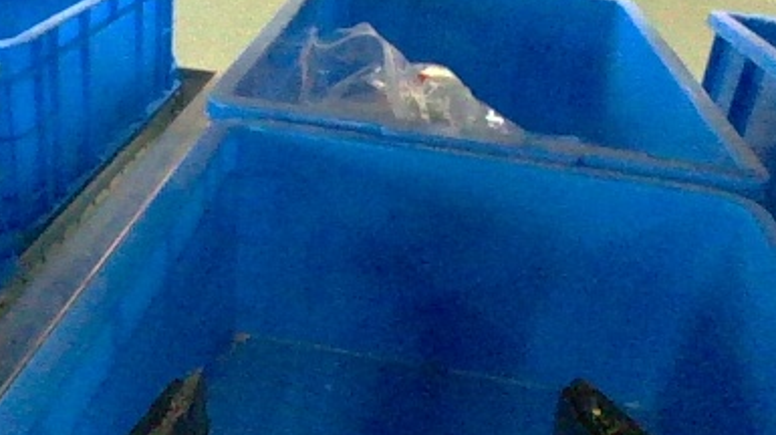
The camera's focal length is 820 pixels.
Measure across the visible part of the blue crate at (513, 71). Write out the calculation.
True size ~ 34.8 cm
Opposite edges: (260, 35), (709, 100)
Size in pixels = sqrt((709 - 260)**2 + (100 - 35)**2) = 454 px
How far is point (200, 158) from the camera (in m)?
0.449
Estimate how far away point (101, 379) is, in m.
0.322
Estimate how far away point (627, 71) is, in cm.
79.2
